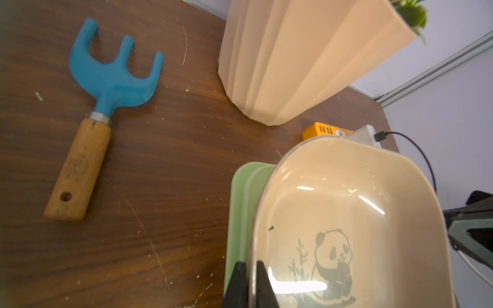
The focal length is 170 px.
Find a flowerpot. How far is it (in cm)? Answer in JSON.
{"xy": [298, 48], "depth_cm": 16.1}
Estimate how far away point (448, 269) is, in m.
0.114
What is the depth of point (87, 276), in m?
0.134
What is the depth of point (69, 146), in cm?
15.3
